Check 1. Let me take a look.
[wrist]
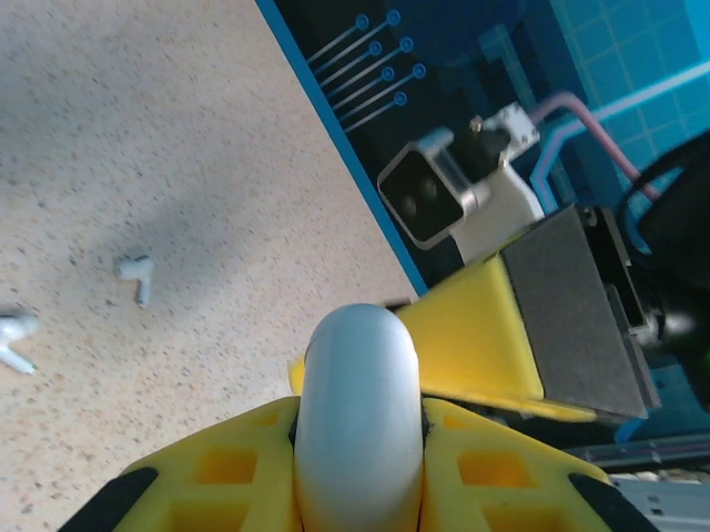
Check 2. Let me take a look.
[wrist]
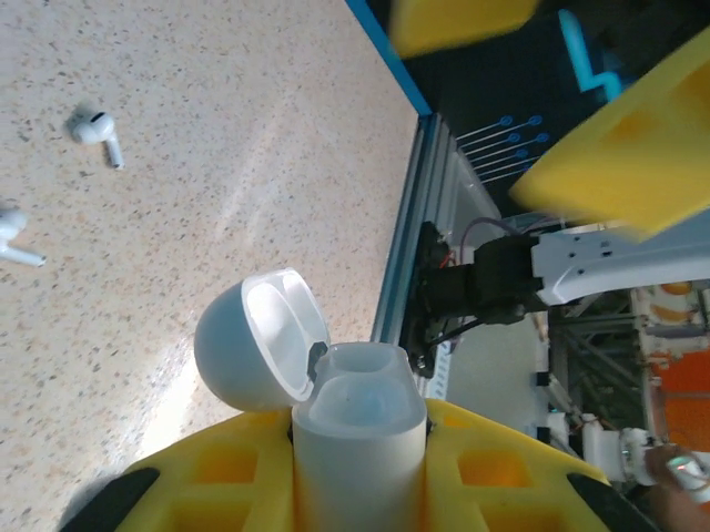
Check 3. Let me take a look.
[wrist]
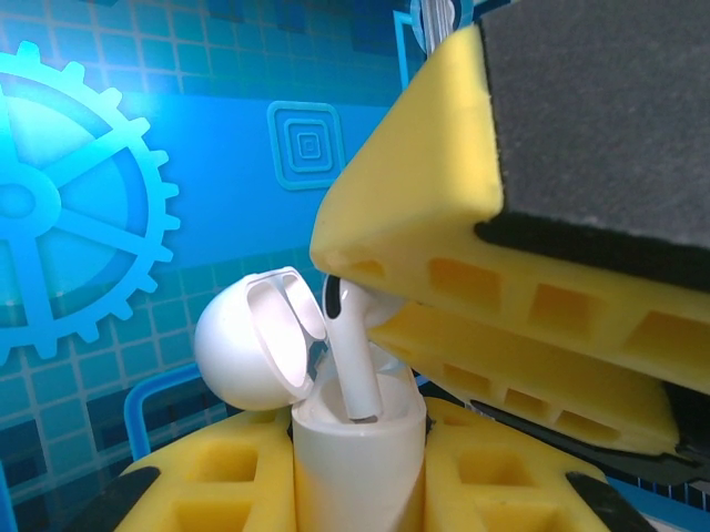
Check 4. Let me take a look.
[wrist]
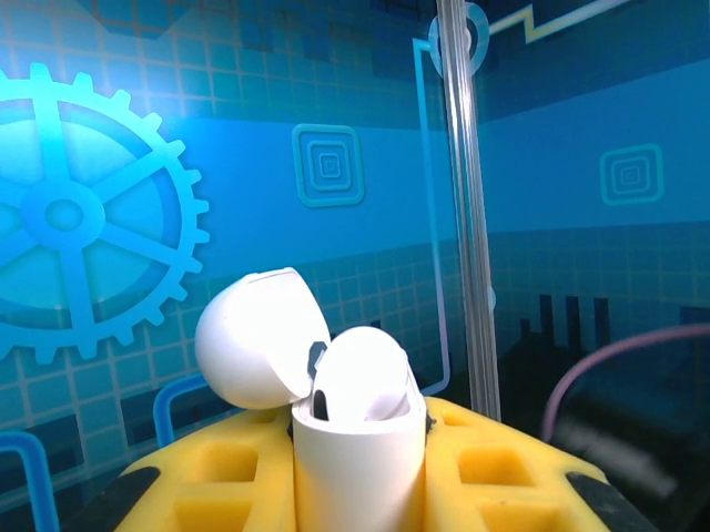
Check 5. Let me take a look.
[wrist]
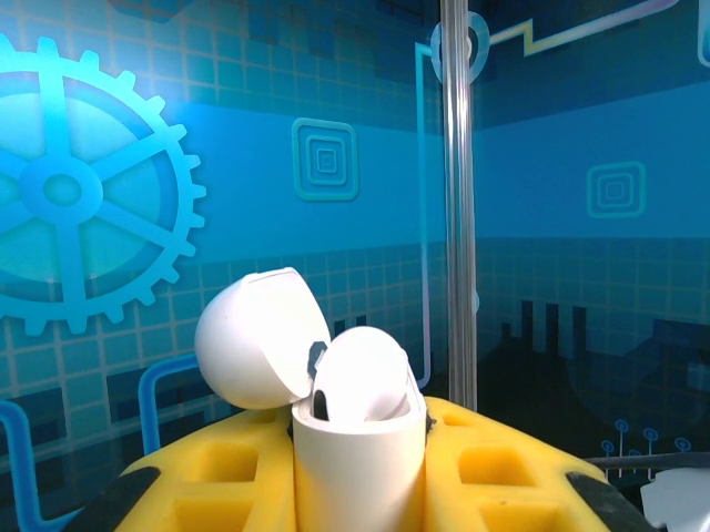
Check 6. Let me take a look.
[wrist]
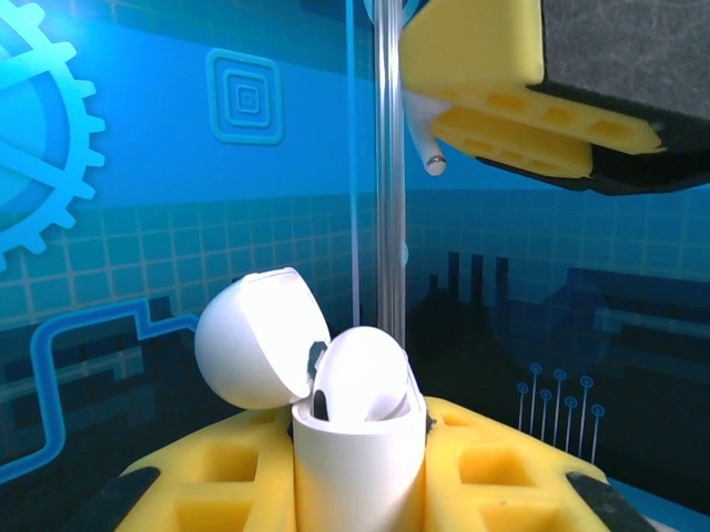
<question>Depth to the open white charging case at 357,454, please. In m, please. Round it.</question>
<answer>0.06 meters</answer>
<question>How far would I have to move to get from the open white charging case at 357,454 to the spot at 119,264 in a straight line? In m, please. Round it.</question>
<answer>0.50 meters</answer>
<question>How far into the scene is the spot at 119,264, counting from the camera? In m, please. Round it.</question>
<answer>0.48 meters</answer>
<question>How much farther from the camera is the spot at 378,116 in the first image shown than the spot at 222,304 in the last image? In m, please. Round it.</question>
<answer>0.55 meters</answer>
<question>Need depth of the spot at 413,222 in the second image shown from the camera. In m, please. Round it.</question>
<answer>0.56 meters</answer>
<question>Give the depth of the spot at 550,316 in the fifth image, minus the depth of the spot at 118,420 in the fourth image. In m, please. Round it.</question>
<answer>0.24 meters</answer>
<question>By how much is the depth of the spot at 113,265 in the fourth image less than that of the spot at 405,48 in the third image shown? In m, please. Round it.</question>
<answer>0.24 meters</answer>
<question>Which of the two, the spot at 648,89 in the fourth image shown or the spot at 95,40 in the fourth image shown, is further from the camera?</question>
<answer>the spot at 648,89 in the fourth image shown</answer>
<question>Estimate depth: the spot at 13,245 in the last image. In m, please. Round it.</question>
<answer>0.41 meters</answer>
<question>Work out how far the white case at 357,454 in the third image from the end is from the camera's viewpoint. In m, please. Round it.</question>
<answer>0.06 meters</answer>
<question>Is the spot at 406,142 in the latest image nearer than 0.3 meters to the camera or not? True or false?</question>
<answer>false</answer>
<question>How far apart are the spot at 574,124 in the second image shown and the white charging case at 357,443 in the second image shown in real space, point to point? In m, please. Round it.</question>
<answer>0.72 meters</answer>
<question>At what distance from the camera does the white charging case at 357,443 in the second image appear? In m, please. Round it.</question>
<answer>0.06 meters</answer>
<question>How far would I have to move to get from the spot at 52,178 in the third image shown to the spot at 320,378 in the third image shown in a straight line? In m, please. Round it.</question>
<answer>0.44 meters</answer>
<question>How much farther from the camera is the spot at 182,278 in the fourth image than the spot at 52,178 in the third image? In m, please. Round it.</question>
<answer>0.09 meters</answer>
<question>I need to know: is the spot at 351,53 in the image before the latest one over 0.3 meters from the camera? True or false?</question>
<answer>true</answer>
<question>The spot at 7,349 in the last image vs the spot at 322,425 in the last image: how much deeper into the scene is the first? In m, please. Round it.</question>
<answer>0.35 meters</answer>
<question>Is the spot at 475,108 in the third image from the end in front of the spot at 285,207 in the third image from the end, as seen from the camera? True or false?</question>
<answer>false</answer>
